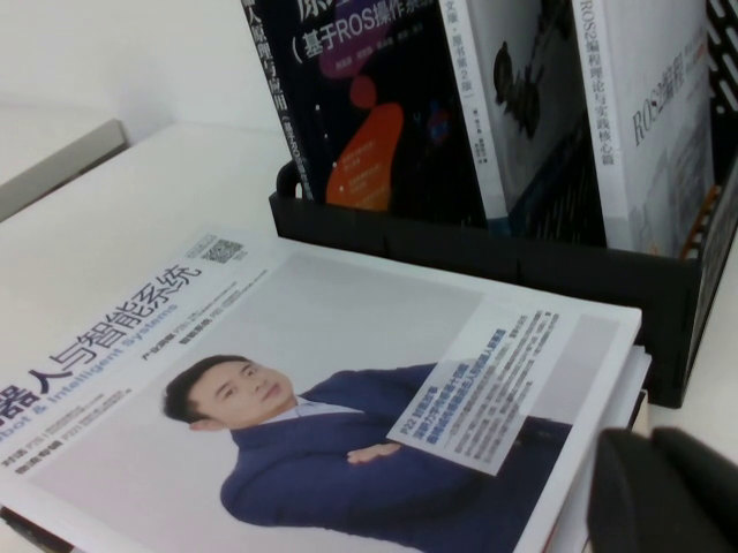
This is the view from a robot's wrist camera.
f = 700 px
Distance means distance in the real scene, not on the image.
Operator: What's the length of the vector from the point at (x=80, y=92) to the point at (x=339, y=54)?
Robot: Approximately 59.0 centimetres.
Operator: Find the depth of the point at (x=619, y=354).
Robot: Approximately 31.8 centimetres.
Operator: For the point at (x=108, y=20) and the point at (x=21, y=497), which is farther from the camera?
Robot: The point at (x=108, y=20).
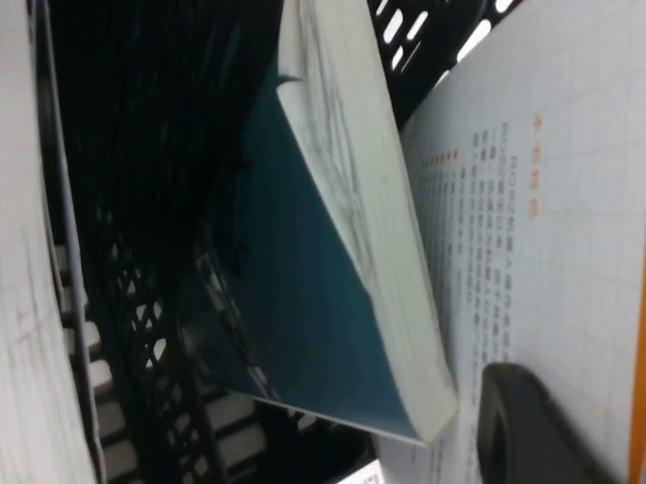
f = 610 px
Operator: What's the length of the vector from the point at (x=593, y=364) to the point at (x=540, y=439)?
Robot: Approximately 1.7 centimetres.
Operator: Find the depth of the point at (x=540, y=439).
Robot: Approximately 8.3 centimetres.
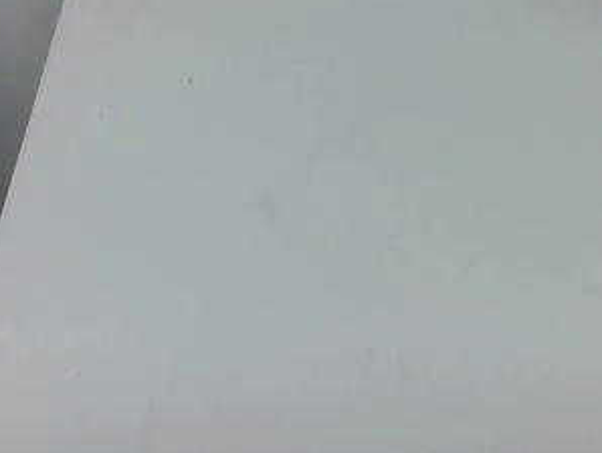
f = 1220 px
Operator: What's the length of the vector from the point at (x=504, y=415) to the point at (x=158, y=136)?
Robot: Approximately 16.8 centimetres.
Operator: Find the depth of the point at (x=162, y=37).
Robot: Approximately 48.6 centimetres.
